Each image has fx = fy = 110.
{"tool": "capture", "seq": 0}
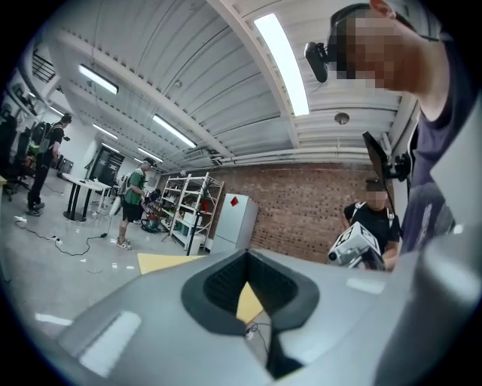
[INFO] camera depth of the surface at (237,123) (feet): 7
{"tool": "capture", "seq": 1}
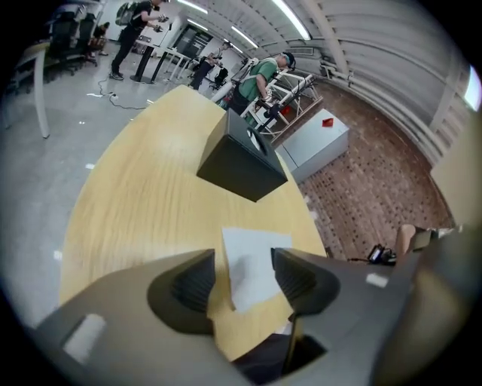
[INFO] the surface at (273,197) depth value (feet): 1
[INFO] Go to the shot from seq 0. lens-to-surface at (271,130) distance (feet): 7
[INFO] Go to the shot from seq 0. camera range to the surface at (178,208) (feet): 10
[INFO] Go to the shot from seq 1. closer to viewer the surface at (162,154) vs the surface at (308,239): surface at (162,154)
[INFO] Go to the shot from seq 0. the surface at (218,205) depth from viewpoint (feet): 10
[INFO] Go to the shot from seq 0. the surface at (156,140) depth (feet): 11
